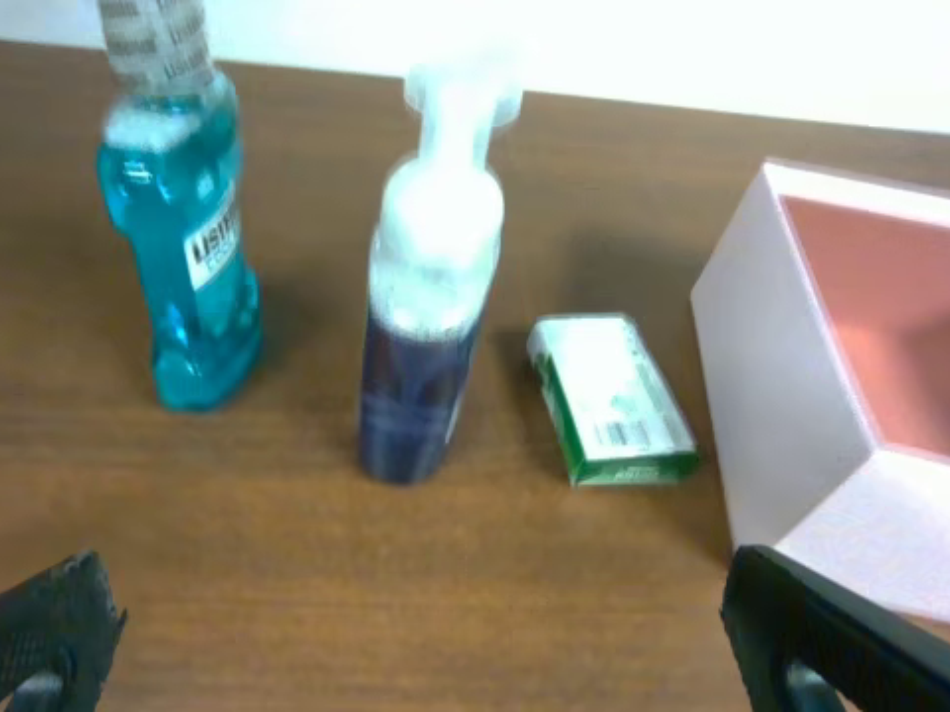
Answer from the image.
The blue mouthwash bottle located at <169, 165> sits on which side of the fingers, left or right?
left
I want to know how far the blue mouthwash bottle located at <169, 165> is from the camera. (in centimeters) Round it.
21 cm
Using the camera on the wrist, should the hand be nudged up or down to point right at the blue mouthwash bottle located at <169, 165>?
up
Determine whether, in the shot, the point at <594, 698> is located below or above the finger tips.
below
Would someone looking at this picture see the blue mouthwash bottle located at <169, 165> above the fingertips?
yes
